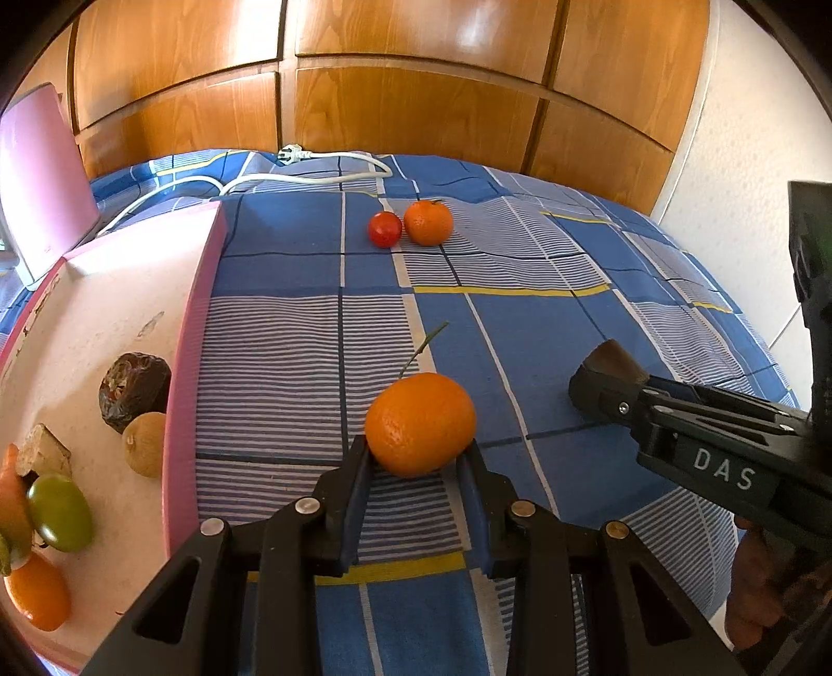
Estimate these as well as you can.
To focus on the small red tomato at (x=385, y=229) instead of the orange at (x=420, y=424), should a photographer set the lens farther or nearer?
Farther

To push the blue checked cloth at (x=546, y=323) off the nearer of the photo's left and right edges, which side of it do I poke, right or left?
Left

After rotating the image 360 degrees, does the small red tomato at (x=385, y=229) appear to the left of the yellowish fruit at (x=146, y=445)?
No

If the pink-rimmed tray at (x=187, y=364) gets towed away from the middle of the image, which side goes first, left or right?
Left

